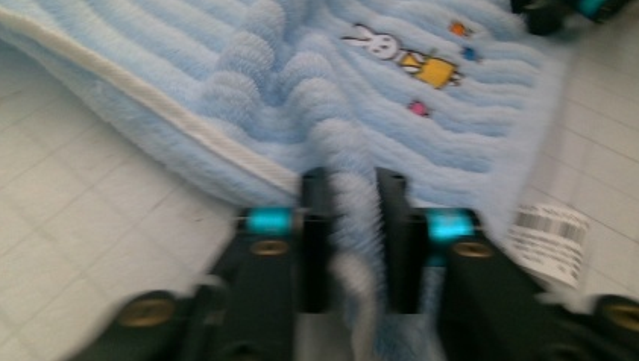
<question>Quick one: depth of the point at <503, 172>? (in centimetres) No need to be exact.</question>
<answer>11</answer>
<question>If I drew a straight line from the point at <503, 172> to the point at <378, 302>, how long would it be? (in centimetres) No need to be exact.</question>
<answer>6</answer>
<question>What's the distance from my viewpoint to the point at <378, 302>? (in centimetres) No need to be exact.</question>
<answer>8</answer>
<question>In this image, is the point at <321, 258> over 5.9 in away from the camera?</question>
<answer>no</answer>
